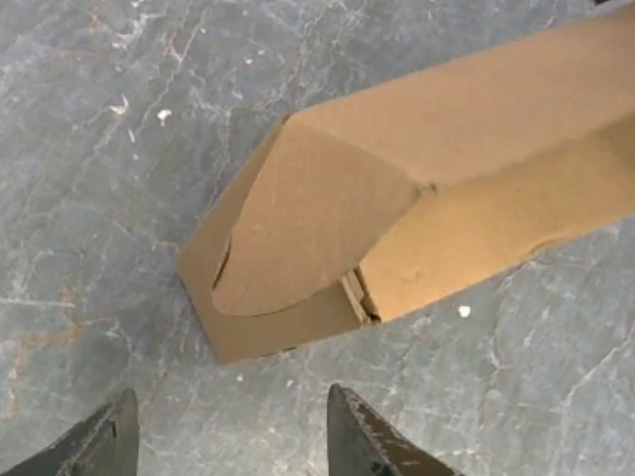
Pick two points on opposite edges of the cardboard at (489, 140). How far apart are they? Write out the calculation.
Real span: about 6.1 cm
Endpoints: (462, 59), (529, 257)
Span in pixels = sqrt((529 - 462)^2 + (257 - 59)^2) = 209 px
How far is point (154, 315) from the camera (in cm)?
35.1
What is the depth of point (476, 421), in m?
0.368
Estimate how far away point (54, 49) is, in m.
0.382
